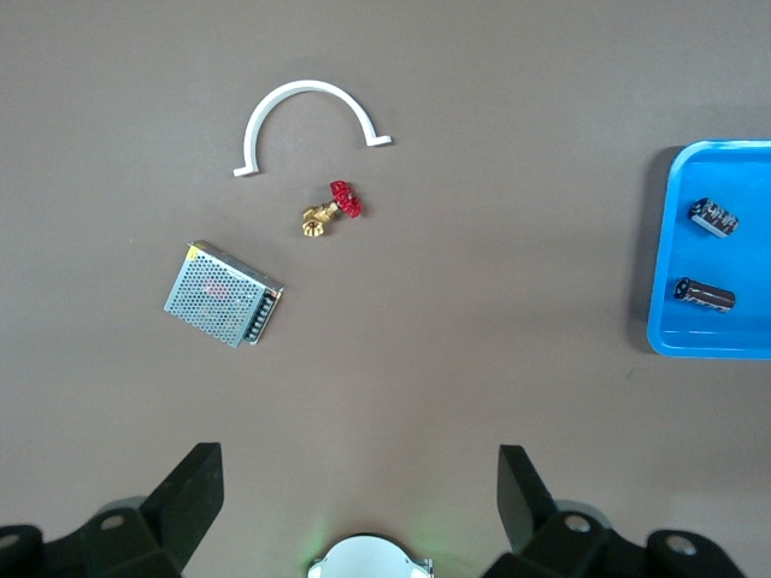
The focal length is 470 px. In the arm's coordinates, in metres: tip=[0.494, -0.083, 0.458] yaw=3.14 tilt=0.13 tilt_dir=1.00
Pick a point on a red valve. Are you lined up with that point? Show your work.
Red valve: at (343, 195)
Spot straight below the gripper: (406, 272)
Gap right in the image ≈ -0.072 m
Gap up in the image ≈ 0.101 m
Image right, in the arm's axes = (cos(yaw), sin(yaw)) = (cos(3.14), sin(3.14)) = (-1.000, 0.002)
Image up, in the arm's axes = (-sin(yaw), cos(yaw)) = (-0.002, -1.000)
Move = gap right * image right + gap up * image up = -0.072 * (-1.000, 0.002) + 0.101 * (-0.002, -1.000) = (0.072, -0.101) m
New position = tip + move = (0.494, -0.083) + (0.072, -0.101) = (0.566, -0.184) m
Distance to move = sqrt(0.072^2 + (-0.101)^2) = 0.124 m
Lined up (within 0.02 m)? 0.124 >= 0.02, so no
